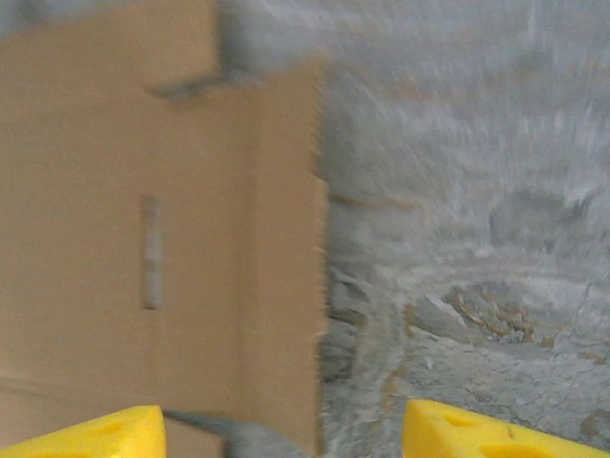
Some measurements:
My fingers vs the cardboard at (126, 233): how far apart, left to right? left: 3.2 inches
How far forward, along the gripper's axis, is the cardboard at (126, 233) from the tips of the jaws? roughly 5.5 inches
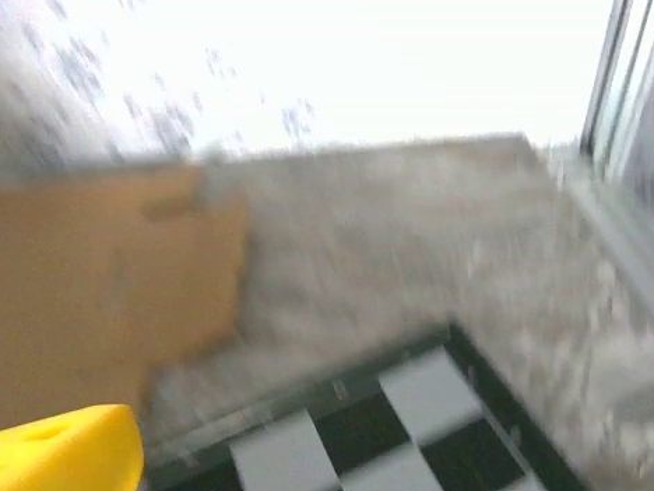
My fingers vs the cardboard at (91, 283): how far apart, left to right? left: 9.1 inches
How far forward, along the gripper's axis, is the cardboard at (91, 283) from the tips of the jaws? roughly 10.9 inches
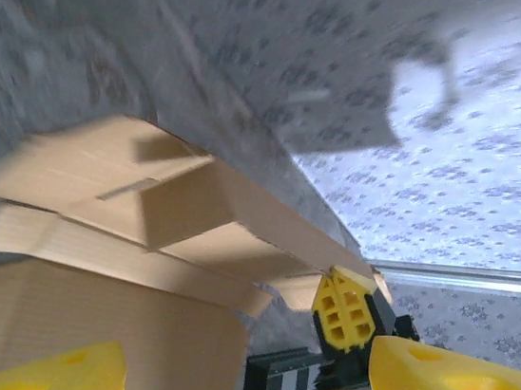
My fingers vs the cardboard at (18, 313): how far apart, left to right? left: 7.5 inches
How far forward, along the gripper's axis, is the cardboard at (18, 313) from the tips of the jaws? roughly 6.9 inches
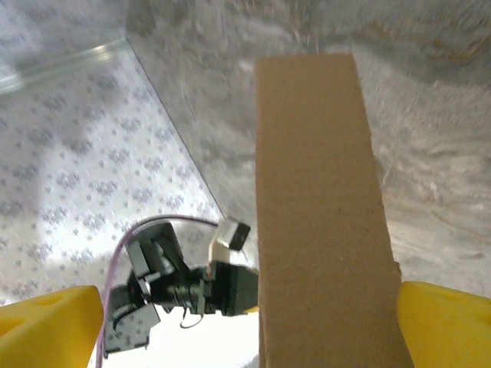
My fingers vs the cardboard at (330, 283): how far apart, left to right? right: 1.1 inches
How far forward, along the gripper's axis, is the cardboard at (330, 283) from the tips of the jaws? roughly 0.5 inches
